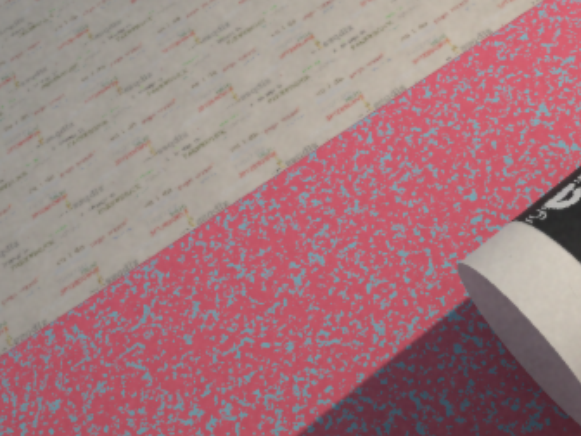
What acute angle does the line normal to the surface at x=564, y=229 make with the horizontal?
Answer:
approx. 70 degrees
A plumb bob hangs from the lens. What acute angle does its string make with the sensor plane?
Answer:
approx. 57 degrees
